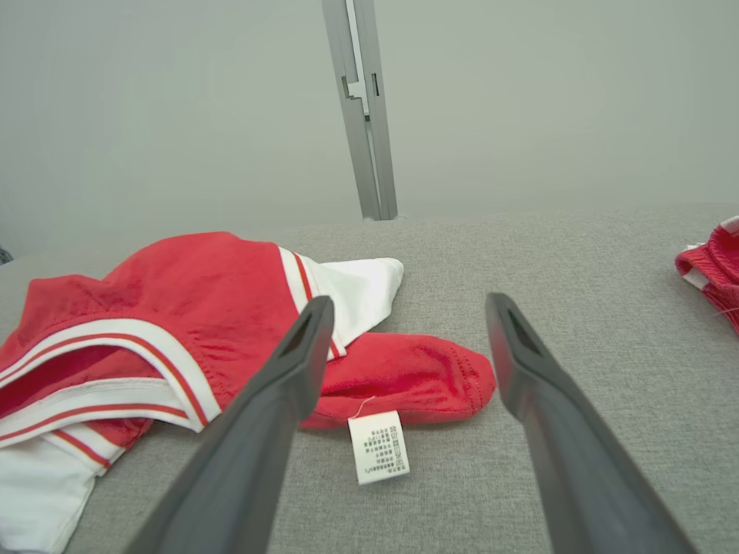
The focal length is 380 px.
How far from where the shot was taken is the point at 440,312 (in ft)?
0.946

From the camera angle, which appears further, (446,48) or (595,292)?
(446,48)

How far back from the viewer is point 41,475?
21.4 cm

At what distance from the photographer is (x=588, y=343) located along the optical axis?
24.2 centimetres

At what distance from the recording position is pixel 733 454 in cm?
17.4

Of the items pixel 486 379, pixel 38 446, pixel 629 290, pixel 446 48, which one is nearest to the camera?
pixel 486 379

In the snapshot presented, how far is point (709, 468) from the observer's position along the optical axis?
17.1 centimetres

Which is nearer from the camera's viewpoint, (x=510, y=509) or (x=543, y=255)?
(x=510, y=509)

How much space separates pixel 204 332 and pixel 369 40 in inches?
22.61

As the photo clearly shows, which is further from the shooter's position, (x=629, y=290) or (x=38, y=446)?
(x=629, y=290)

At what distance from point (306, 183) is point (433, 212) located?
0.257 m

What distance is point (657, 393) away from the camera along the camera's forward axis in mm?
206

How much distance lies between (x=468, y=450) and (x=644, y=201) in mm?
694

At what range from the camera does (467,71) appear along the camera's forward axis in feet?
1.998

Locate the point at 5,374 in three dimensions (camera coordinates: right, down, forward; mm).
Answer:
(-217, 58, 232)

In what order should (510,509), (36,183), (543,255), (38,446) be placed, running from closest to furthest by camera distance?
(510,509) → (38,446) → (543,255) → (36,183)

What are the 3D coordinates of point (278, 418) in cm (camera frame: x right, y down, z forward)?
(-1.7, 2.6, 7.2)

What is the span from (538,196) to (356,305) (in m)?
0.571

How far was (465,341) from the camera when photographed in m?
0.260

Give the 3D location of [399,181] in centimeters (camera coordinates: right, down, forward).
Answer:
(5.7, -18.5, 73.2)

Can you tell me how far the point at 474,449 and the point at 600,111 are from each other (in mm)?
638

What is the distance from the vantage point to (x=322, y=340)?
3.66 inches

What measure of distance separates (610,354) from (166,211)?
2.911 ft
